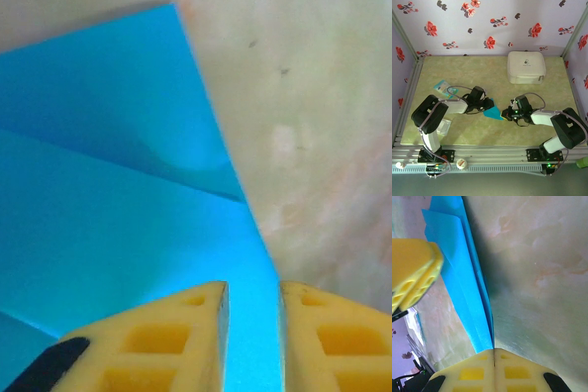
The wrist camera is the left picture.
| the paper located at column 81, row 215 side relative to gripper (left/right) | left |
